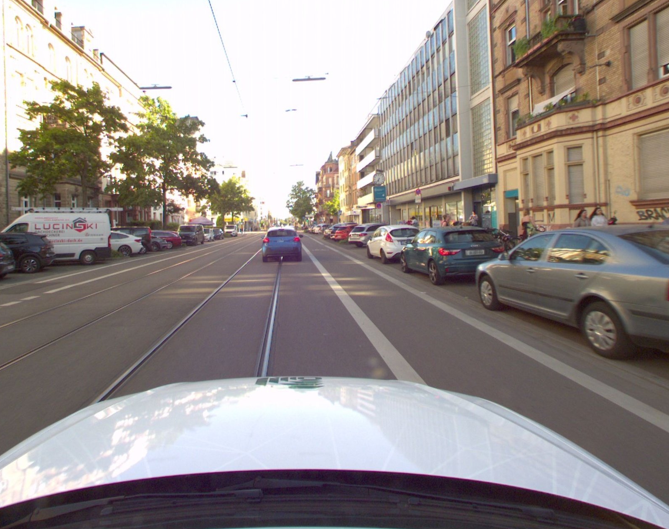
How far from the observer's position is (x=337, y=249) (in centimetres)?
2482

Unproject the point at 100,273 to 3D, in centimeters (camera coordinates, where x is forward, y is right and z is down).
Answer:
(1361, -837, 35)

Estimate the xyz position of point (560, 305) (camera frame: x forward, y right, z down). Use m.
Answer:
(5.83, 2.90, 0.50)

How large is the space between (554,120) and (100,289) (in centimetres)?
1812

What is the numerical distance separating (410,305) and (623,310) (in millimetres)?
3476

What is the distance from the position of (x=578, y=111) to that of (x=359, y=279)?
12321 mm

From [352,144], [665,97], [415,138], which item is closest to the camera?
[665,97]

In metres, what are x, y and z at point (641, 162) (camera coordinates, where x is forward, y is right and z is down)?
(15.39, 10.57, -3.60)

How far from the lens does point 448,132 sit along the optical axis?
31.4 metres

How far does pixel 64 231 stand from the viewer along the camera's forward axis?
55.0ft

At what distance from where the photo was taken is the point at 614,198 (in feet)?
54.3

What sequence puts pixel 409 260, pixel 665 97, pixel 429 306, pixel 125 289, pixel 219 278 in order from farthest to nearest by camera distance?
1. pixel 665 97
2. pixel 409 260
3. pixel 219 278
4. pixel 125 289
5. pixel 429 306

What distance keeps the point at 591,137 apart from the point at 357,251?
1110 centimetres

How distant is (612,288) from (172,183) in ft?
101

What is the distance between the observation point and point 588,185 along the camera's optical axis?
1705 cm

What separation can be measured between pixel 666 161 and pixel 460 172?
15358 millimetres

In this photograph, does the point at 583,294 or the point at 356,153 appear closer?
the point at 583,294

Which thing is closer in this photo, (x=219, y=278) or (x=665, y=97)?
(x=219, y=278)

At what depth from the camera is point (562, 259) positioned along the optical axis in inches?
228

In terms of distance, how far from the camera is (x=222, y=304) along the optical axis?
305 inches

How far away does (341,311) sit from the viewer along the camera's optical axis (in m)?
7.19

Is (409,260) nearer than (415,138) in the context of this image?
Yes

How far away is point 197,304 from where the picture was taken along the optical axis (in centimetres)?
778
